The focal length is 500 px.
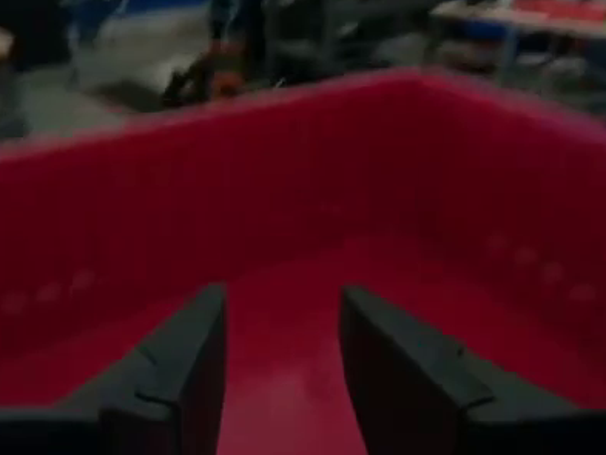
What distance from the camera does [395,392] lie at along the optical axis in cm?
8.0

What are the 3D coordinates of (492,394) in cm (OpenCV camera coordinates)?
(2.3, 2.1, 6.5)

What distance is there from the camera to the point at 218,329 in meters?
0.08

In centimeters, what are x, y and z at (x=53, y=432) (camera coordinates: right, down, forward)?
(-1.8, 1.4, 3.3)

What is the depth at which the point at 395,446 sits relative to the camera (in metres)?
0.08

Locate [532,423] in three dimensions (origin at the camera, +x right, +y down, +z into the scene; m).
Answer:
(0.022, 0.019, 0.051)

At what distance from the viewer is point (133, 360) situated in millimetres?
68

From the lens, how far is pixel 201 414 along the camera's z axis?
7.2cm

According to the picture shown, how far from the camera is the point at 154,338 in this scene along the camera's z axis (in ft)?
0.25

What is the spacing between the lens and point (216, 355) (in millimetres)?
82

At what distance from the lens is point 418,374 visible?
0.07 meters

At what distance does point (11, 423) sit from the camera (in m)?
0.03
